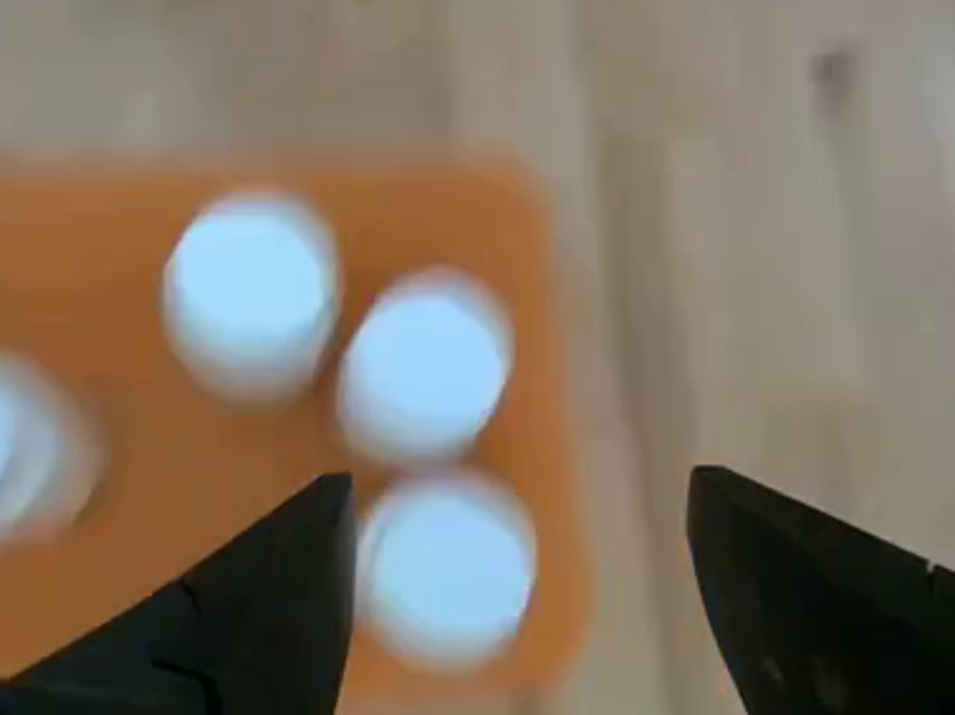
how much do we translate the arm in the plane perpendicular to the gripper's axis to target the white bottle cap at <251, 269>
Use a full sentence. For the TCP to aim directly at the white bottle cap at <251, 269>, the required in-plane correction is 2.0 inches left and 0.5 inches up.
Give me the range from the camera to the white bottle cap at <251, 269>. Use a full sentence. The white bottle cap at <251, 269> appears at a camera distance of 6.9 inches.
